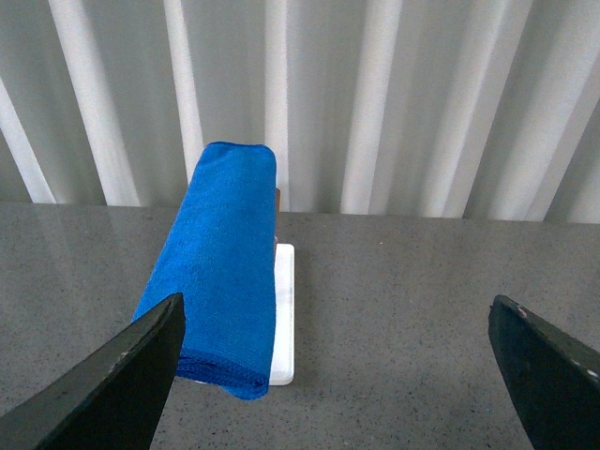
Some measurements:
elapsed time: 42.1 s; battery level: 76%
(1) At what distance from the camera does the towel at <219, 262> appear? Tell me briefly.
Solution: Maybe 31.2 cm.
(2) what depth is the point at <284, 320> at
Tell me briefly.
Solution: Its depth is about 46.5 cm.
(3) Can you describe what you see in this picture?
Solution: A cloth is draped over a mostly hidden object with a pale base, on a flat surface in front of a pleated backdrop, with two dark gripper fingers at the sides.
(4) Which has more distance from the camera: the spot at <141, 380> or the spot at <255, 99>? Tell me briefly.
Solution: The farther one is the spot at <255, 99>.
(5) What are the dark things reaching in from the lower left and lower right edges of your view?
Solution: Your gripper's fingers
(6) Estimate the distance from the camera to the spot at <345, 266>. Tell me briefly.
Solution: The depth is 56.8 cm.
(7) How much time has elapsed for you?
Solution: 42.1 s
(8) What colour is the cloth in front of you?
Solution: The cloth is blue.
